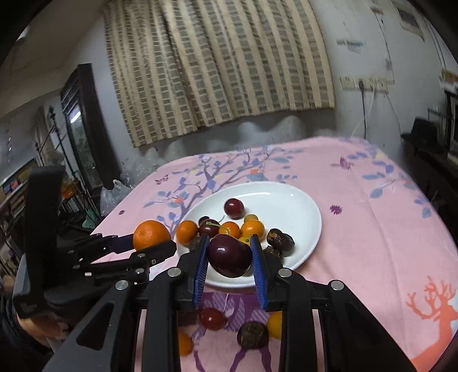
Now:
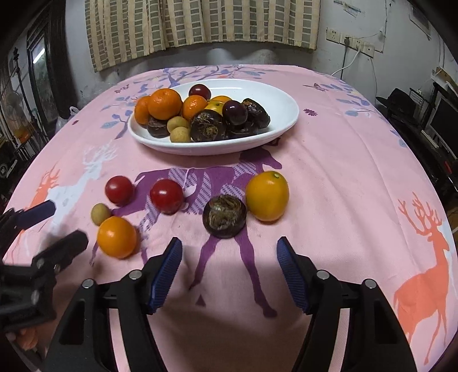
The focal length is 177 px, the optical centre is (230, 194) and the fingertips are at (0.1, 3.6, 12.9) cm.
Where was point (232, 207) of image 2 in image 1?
[256, 333]
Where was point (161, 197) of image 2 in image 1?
[207, 322]
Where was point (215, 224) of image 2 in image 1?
[245, 343]
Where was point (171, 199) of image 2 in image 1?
[215, 322]
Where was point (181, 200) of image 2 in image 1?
[222, 321]
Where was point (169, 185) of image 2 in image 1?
[213, 313]
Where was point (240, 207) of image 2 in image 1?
[263, 332]
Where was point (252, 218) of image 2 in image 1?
[272, 336]
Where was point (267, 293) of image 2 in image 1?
out of view
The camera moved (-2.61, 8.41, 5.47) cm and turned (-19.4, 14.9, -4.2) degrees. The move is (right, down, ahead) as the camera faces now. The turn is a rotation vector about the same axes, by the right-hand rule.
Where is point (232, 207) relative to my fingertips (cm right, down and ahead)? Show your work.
Match in image 1: (256, 333)
Lens distortion: too large to triangulate
Estimated depth ≈ 13.6 cm
Right of the camera = (x − centre x) × depth ÷ focal length = (232 − 230) × 13.6 ÷ 177 = 0.2 cm
Down from the camera = (y − centre y) × depth ÷ focal length = (207 − 194) × 13.6 ÷ 177 = 1.0 cm
Offset = (right, down, depth) − fingertips = (0.2, 1.0, 13.6) − (0.1, 3.6, 12.9) = (0.1, -2.6, 0.7) cm
Would closing now pinch that exact spot? no
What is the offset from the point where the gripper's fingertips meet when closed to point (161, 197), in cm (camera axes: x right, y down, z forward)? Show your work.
Match in image 1: (207, 322)
Lens distortion: too large to triangulate
Estimated depth ≈ 14.2 cm
Right of the camera ≈ -5.9 cm
Down from the camera ≈ 0.2 cm
Offset = (right, down, depth) − fingertips = (-5.9, 0.2, 14.2) − (0.1, 3.6, 12.9) = (-6.0, -3.4, 1.3) cm
Would closing now pinch that exact spot? no
